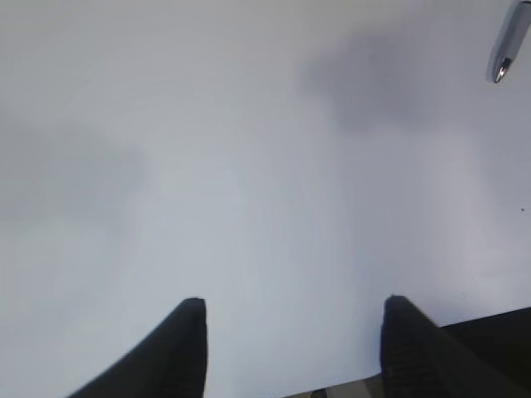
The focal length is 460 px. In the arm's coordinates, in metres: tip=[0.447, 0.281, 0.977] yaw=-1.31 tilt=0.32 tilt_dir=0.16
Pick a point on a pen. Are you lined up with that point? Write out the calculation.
Pen: pixel (506, 61)
Where the gripper would land: (280, 239)
Error right in the picture: about 0.151 m
Error up in the picture: about 0.123 m
Picture right, in the arm's axes = (cos(yaw), sin(yaw)) = (cos(-1.31), sin(-1.31)) = (0.258, -0.966)
Picture up, in the arm's axes = (-sin(yaw), cos(yaw)) = (0.966, 0.258)
Move = error right * picture right + error up * picture up = 0.151 * (0.258, -0.966) + 0.123 * (0.966, 0.258) = (0.158, -0.114) m
New position = tip + move = (0.447, 0.281) + (0.158, -0.114) = (0.605, 0.167) m
Length of the move = sqrt(0.158^2 + (-0.114)^2) = 0.195 m
Lined up (within 0.02 m)? 0.195 >= 0.02, so no
